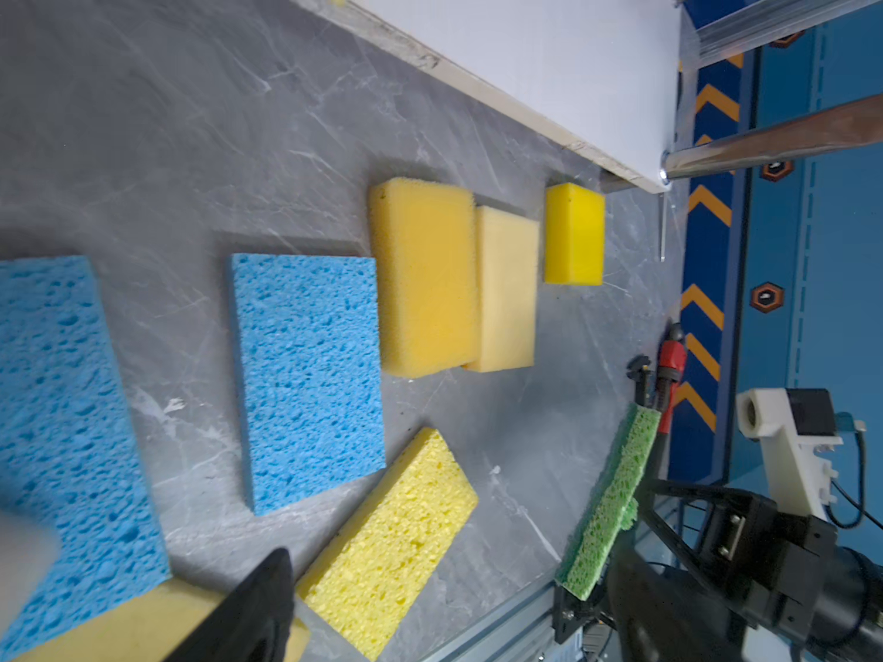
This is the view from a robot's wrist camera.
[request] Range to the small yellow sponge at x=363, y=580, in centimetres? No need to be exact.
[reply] 24 centimetres
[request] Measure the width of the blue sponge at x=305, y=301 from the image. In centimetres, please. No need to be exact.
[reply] 7 centimetres
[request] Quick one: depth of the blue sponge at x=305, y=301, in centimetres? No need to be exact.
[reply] 20 centimetres
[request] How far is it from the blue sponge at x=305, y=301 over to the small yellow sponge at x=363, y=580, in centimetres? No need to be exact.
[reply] 16 centimetres
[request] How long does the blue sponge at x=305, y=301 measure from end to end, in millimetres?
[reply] 119 millimetres
